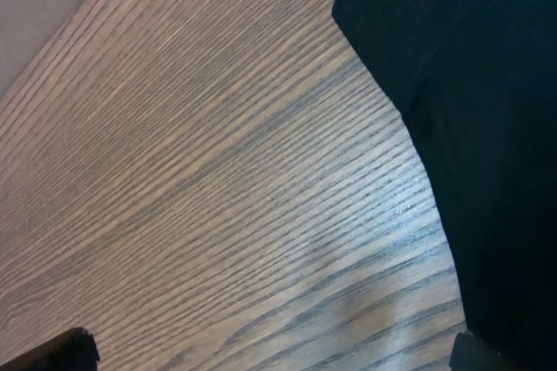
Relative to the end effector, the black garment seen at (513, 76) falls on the right.
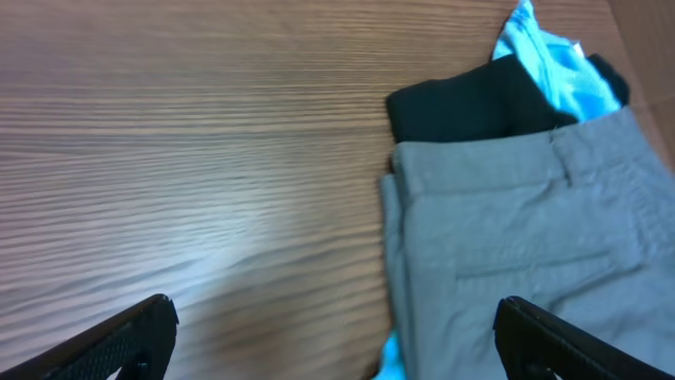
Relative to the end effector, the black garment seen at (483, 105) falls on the right.
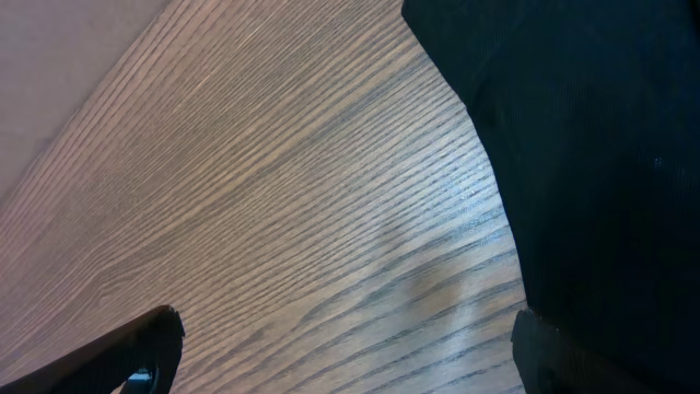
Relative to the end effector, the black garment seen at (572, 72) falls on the right.
